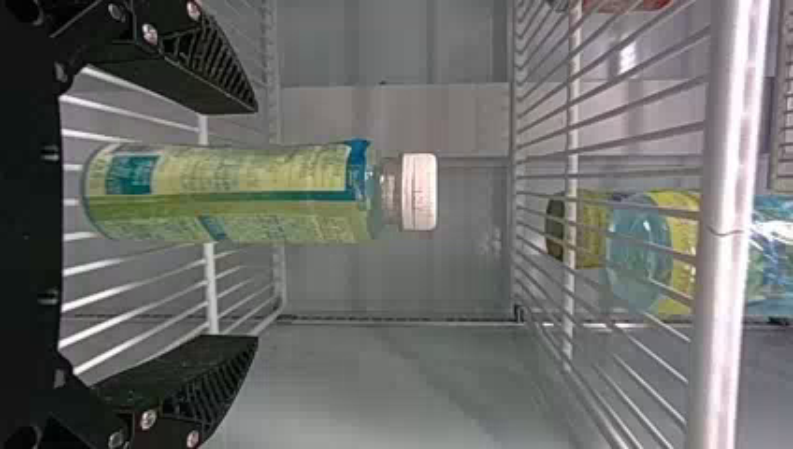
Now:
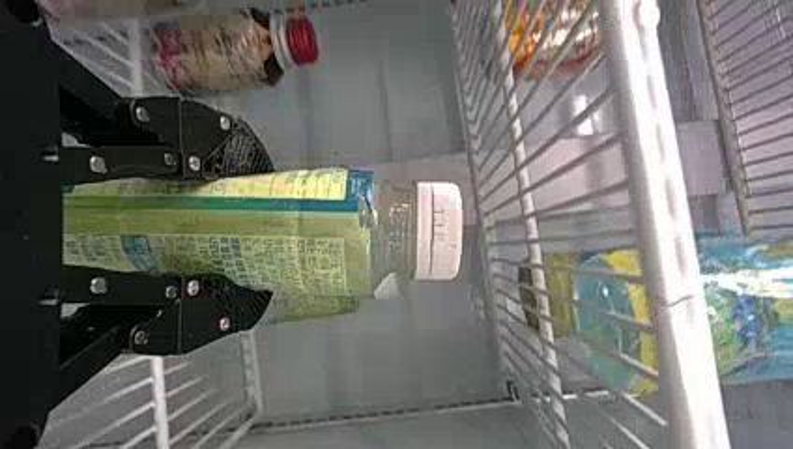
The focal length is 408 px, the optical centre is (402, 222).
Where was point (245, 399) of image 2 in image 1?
[272, 293]
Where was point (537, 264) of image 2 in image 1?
[572, 198]
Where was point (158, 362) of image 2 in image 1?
[209, 247]
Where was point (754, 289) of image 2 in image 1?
[785, 238]
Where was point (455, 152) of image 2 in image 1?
[497, 81]
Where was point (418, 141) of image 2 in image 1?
[461, 64]
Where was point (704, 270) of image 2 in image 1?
hidden
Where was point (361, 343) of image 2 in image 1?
[382, 256]
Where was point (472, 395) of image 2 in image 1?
[480, 313]
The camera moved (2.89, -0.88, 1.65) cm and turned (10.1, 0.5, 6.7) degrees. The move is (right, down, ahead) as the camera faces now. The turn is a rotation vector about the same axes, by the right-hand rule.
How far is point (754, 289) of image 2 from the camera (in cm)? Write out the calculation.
Same point in image 1: (785, 238)
Lens distortion: small
With the camera's turn undone = (785, 238) rotated by (-10.1, -0.5, -6.7) degrees = (787, 265)
Parallax in x = 787 - 754 = 33 px
Pixels from centre = 787 - 402 = 385 px
Depth = (focal length * move right - pixels from centre * move ahead) / parallax = (408 * 2.89 - 385 * 1.65) / 33 = (1179.12 - 635.25) / 33 = 543.87 / 33 = 16.5 cm
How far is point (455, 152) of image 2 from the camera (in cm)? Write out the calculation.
Same point in image 1: (497, 81)
Lens distortion: small
With the camera's turn undone = (497, 81) rotated by (-10.1, -0.5, -6.7) degrees = (477, 148)
Parallax in x = 477 - 455 = 22 px
Pixels from centre = 477 - 402 = 75 px
Depth = (focal length * move right - pixels from centre * move ahead) / parallax = (408 * 2.89 - 75 * 1.65) / 22 = (1179.12 - 123.75) / 22 = 1055.37 / 22 = 48.0 cm
